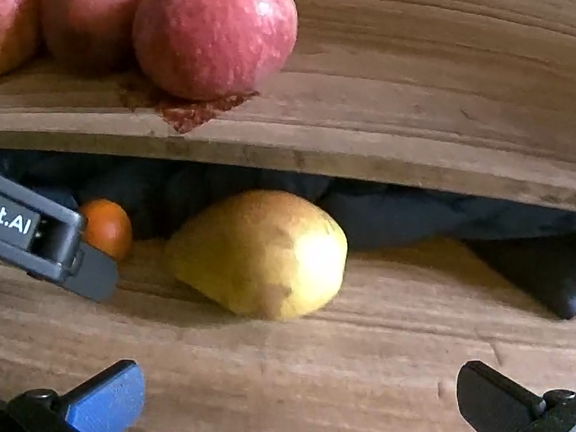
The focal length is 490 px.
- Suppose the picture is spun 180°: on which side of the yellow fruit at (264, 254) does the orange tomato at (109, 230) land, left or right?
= right
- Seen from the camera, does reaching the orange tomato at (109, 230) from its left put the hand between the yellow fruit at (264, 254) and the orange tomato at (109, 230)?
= no
